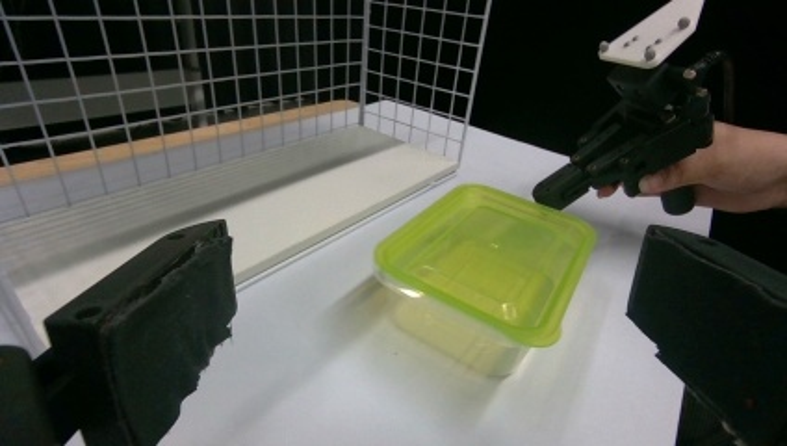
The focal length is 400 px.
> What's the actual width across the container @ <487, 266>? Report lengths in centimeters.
11.8 cm
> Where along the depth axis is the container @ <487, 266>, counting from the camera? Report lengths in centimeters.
29.9 cm
